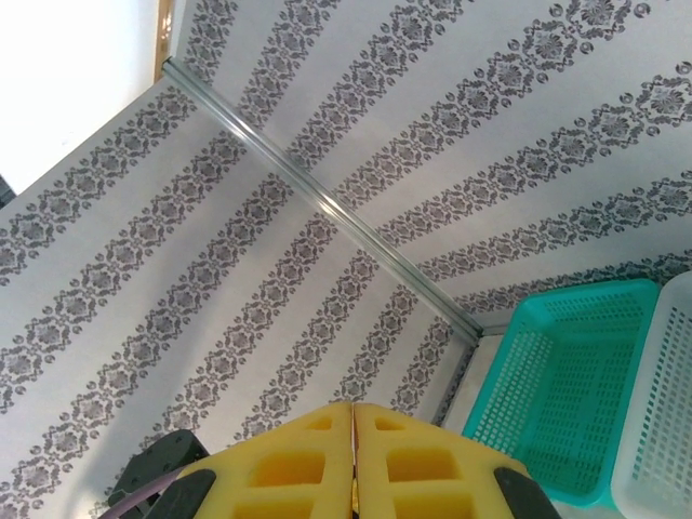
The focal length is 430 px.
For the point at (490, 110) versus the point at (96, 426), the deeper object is the point at (96, 426).
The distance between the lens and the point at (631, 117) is 0.516 metres.
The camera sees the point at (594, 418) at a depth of 0.667 metres.
